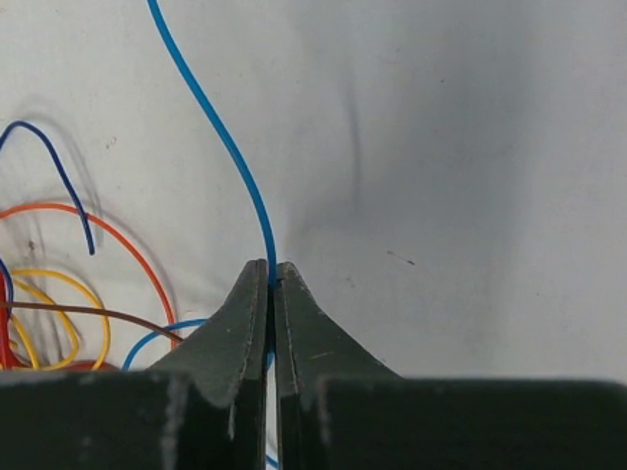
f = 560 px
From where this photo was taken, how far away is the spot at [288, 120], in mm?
156 mm, roughly.
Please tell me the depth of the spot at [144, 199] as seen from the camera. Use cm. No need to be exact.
The depth is 18 cm.
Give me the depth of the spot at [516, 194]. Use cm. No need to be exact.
About 14 cm.
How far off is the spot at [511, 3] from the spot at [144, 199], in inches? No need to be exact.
It comes to 5 in.
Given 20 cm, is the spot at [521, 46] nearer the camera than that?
yes
